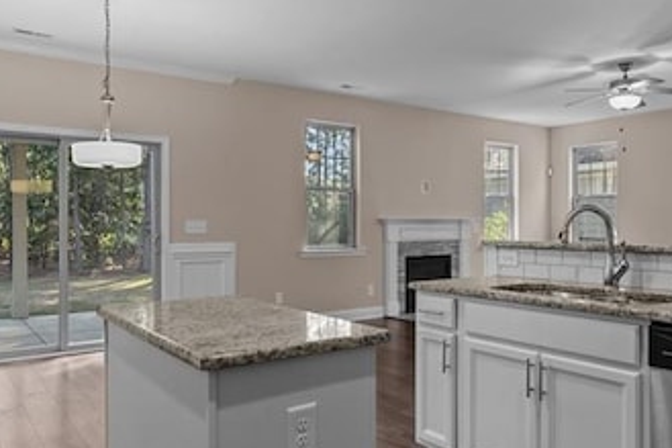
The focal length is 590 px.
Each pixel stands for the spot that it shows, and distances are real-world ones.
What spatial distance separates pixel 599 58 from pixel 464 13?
1894 mm

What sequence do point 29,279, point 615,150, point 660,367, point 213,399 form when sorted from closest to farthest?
1. point 213,399
2. point 660,367
3. point 29,279
4. point 615,150

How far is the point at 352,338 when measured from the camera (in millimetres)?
1457

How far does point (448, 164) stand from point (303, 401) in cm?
699

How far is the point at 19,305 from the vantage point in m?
5.23

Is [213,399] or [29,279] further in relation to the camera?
[29,279]

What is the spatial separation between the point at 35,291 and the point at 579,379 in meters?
4.69

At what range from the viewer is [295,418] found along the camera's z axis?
1.40 metres

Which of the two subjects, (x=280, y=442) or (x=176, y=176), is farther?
(x=176, y=176)

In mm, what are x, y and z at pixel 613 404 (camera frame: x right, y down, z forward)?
(991, 638, 2052)

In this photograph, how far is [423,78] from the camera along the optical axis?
634 centimetres

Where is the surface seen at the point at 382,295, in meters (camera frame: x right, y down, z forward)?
(0.61, 0.90, 7.39)

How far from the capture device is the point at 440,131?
8010mm

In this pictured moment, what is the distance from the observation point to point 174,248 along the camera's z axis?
5.81 m

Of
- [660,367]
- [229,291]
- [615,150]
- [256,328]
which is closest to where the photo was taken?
[256,328]

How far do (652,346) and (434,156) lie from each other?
6.15 m

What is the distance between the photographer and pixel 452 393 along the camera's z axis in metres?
2.70

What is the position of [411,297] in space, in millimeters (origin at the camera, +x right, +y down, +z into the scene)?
(973, 930, 7397)

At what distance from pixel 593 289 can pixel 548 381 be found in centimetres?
63

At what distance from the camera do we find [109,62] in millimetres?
5186

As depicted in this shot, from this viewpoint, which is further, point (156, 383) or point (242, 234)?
point (242, 234)

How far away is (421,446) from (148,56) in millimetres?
4234

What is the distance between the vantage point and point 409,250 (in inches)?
300
